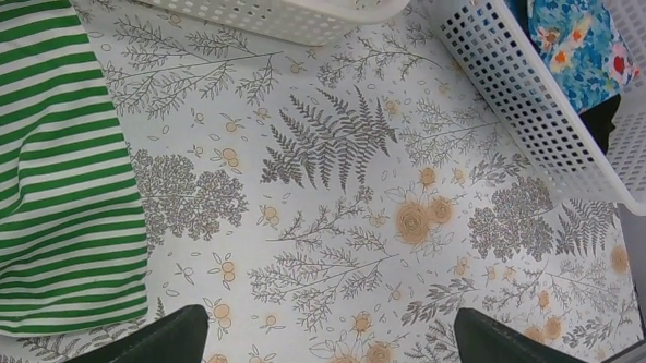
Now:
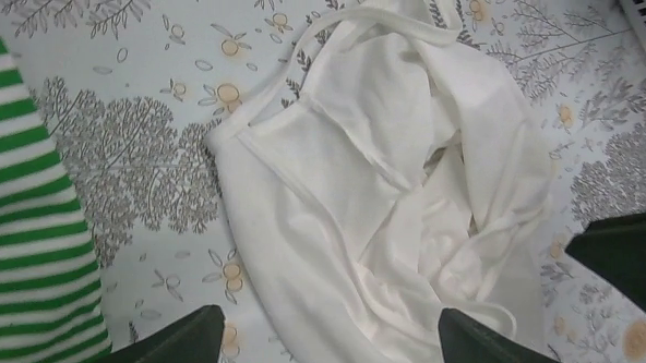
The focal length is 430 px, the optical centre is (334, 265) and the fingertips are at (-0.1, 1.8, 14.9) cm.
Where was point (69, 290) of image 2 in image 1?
[132, 261]
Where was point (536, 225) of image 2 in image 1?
[445, 250]
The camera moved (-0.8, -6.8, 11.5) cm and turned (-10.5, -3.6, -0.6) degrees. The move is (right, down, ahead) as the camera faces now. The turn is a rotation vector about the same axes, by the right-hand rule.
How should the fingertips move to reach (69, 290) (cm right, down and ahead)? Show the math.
Match in image 1: (132, 261)
Lens distortion: small
With the camera's turn undone = (132, 261) rotated by (10.5, 3.6, 0.6) degrees = (161, 180)
Disparity in y = 180 - 290 = -110 px
Pixels from centre = 180 - 265 = -85 px
Depth = (focal length · move down - pixels from centre · move ahead) / disparity = (430 · (-6.8) - (-85) · 11.5) / (-110) = (-2924 - (-977.5)) / (-110) = -1946.5 / (-110) = 17.7 cm
Right of the camera ≈ -11.1 cm
Down from the camera ≈ 1.0 cm
Offset = (right, down, depth) - fingertips = (-11.1, 1.0, 17.7) - (-0.1, 1.8, 14.9) = (-11.0, -0.8, 2.8) cm
Between the fingers? no
